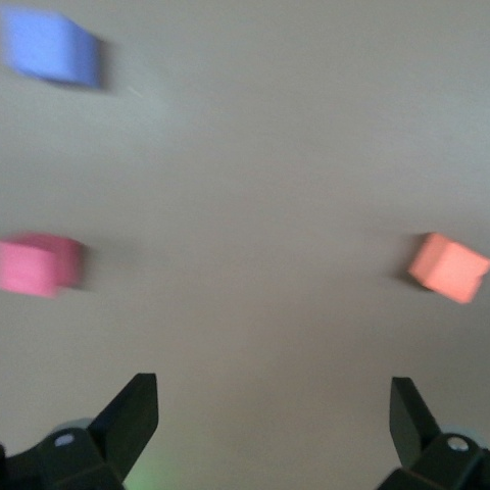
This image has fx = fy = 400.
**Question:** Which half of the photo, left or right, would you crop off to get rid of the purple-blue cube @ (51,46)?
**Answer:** Left

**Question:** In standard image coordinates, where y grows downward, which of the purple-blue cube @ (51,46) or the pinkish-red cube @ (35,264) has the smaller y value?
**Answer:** The purple-blue cube

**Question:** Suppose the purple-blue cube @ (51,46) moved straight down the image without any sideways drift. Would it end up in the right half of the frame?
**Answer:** No

